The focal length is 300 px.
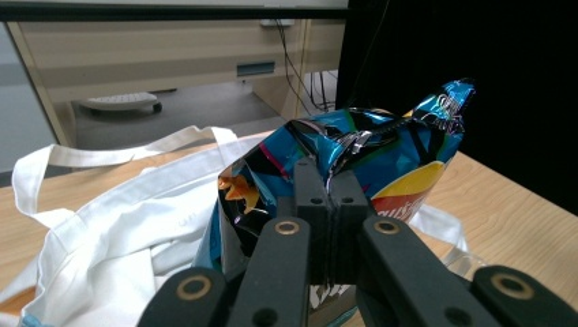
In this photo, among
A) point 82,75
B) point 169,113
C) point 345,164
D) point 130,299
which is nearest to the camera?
point 345,164

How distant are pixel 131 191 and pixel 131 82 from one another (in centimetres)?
115.8

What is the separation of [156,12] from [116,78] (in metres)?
0.446

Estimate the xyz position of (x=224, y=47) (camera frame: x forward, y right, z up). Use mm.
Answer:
(1366, -301, 541)

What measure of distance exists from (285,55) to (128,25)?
2.378ft

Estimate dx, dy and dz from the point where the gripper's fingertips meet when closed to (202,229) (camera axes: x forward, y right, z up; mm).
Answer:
(202, -102, -63)

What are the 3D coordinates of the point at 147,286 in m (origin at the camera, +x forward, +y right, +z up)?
(0.264, -0.127, -0.111)

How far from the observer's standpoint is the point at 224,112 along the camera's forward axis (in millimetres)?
1891

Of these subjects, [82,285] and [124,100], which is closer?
[82,285]

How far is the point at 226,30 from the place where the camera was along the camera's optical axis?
1331 millimetres

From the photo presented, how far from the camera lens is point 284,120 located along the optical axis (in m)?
1.864

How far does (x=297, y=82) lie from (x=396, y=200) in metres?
1.605

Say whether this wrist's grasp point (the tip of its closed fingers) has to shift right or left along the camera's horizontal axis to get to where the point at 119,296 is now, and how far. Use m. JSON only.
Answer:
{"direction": "left", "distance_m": 0.155}

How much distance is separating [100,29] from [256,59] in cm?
66.6

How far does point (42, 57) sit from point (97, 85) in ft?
0.609

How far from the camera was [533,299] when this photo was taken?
0.051m

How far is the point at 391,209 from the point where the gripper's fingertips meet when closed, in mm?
46

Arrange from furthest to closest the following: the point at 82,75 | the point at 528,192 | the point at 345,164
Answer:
the point at 82,75
the point at 528,192
the point at 345,164

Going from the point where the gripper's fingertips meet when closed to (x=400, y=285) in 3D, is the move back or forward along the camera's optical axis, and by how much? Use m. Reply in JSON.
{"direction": "back", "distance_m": 0.059}

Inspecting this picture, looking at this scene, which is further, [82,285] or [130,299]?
[130,299]

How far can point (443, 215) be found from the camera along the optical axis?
0.243 metres

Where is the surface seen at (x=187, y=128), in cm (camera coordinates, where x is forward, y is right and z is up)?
(44.5, -15.3, 5.3)

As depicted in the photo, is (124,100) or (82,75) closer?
(82,75)

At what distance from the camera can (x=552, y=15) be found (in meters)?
0.957

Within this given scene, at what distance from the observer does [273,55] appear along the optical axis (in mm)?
1510

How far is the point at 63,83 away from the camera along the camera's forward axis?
1146mm

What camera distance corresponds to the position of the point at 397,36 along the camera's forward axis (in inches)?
54.30
